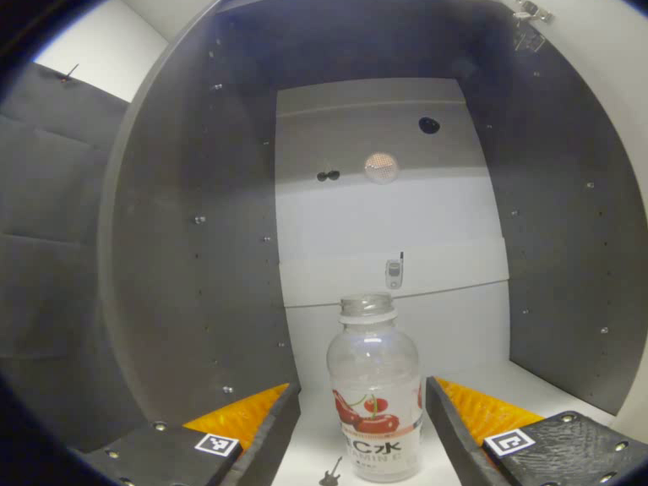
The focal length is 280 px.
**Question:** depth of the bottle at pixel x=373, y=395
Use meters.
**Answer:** about 0.144m

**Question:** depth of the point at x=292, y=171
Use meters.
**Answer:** about 0.440m

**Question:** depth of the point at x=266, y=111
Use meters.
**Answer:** about 0.408m

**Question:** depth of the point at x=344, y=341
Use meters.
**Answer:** about 0.164m

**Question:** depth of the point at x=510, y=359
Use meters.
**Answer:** about 0.343m

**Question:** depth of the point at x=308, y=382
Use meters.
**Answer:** about 0.397m

